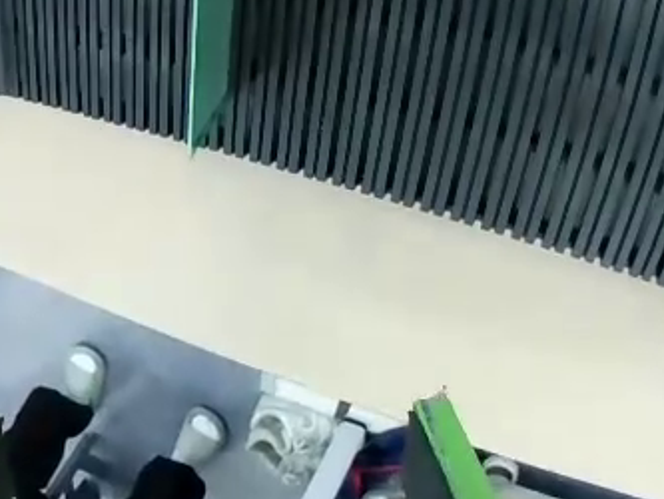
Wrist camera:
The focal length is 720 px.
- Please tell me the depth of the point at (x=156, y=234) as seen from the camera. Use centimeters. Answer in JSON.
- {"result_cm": 45.7}
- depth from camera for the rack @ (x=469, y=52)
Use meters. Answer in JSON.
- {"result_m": 0.317}
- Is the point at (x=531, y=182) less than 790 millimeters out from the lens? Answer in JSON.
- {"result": true}
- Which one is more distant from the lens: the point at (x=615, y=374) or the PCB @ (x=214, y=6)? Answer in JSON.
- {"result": "point at (x=615, y=374)"}
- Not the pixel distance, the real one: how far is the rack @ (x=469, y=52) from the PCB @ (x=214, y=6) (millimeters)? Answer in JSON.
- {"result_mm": 117}
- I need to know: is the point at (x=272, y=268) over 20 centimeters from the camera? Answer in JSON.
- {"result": true}
